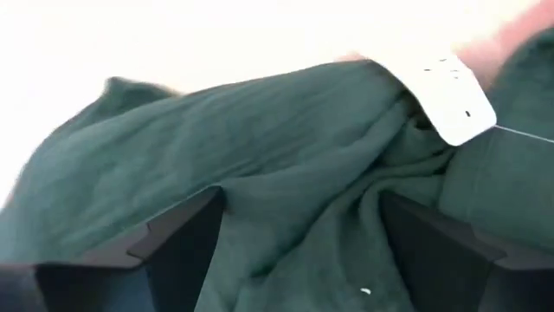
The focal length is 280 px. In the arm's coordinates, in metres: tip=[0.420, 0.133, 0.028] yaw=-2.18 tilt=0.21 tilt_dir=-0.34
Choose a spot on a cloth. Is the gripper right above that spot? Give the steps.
Cloth: pixel (310, 138)
Where the gripper would land: (304, 204)
Offset right in the image ≈ 0.002 m
Offset up in the image ≈ 0.026 m
Image right, in the arm's axes = (cos(yaw), sin(yaw)) = (cos(-2.18), sin(-2.18)) = (-0.572, -0.820)
Image up, in the arm's axes = (-sin(yaw), cos(yaw)) = (0.820, -0.572)
Move = offset right × image right + offset up × image up = 0.002 × (-0.572, -0.820) + 0.026 × (0.820, -0.572) = (0.020, -0.017) m
Goal = tip + move = (0.420, 0.133) + (0.020, -0.017) = (0.440, 0.116) m
Distance to move = √(0.020² + (-0.017)²) = 0.026 m
Lined up (within 0.02 m)? 0.026 ≥ 0.02, so no
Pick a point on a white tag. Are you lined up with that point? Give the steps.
White tag: pixel (437, 78)
Where the gripper would land: (304, 204)
Offset right in the image ≈ 0.046 m
Offset up in the image ≈ 0.046 m
Image right, in the arm's axes = (cos(yaw), sin(yaw)) = (cos(-2.18), sin(-2.18)) = (-0.572, -0.820)
Image up, in the arm's axes = (-sin(yaw), cos(yaw)) = (0.820, -0.572)
Move = offset right × image right + offset up × image up = 0.046 × (-0.572, -0.820) + 0.046 × (0.820, -0.572) = (0.011, -0.064) m
Goal = tip + move = (0.420, 0.133) + (0.011, -0.064) = (0.431, 0.069) m
Distance to move = √(0.011² + (-0.064)²) = 0.065 m
Lined up (within 0.02 m)? 0.065 ≥ 0.02, so no
